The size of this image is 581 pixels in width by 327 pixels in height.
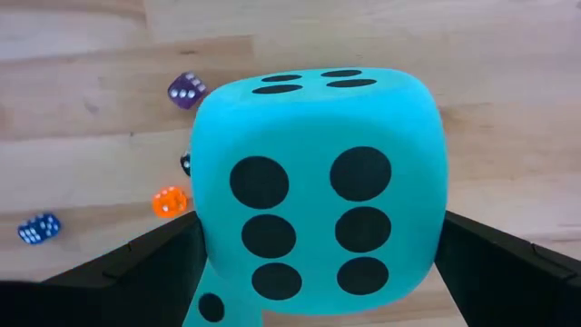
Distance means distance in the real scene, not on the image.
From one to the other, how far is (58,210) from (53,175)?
0.025m

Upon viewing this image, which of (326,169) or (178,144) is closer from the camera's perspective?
(326,169)

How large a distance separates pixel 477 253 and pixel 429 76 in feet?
0.333

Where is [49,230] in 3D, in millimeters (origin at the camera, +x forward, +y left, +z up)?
(182, 152, -40)

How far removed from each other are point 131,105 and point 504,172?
0.216 m

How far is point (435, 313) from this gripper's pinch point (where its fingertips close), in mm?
175

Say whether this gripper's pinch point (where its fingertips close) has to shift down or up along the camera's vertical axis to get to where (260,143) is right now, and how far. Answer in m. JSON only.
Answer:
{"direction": "up", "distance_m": 0.025}

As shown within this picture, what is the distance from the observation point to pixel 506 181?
0.175 m

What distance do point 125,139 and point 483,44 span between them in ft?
0.642

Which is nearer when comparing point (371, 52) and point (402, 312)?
point (371, 52)

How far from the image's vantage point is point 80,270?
6.2cm

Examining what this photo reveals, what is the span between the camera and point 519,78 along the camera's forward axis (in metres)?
0.151

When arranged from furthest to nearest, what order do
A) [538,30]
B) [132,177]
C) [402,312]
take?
[402,312] > [132,177] > [538,30]

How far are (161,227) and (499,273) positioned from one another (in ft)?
0.302

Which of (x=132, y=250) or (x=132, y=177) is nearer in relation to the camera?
(x=132, y=250)

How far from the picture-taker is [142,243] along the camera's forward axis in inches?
2.93

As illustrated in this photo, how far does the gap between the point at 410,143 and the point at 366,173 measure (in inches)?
0.57

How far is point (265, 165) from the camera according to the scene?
0.084 meters

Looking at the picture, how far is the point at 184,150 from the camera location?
168 mm

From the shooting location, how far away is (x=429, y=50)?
0.145 metres

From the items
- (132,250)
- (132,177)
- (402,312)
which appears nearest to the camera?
(132,250)

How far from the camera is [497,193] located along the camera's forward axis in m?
0.178

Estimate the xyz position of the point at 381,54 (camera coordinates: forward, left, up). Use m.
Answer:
(0.146, -0.044, 0.056)

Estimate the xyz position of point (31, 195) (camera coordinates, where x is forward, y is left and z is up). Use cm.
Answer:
(18.1, 16.3, -1.9)

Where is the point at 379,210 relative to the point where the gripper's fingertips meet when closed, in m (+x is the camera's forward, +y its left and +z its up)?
(-0.022, -0.016, 0.006)

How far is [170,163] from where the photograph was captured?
0.171 meters

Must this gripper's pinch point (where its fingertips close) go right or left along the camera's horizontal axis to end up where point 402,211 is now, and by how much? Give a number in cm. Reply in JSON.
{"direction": "right", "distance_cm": 2.3}
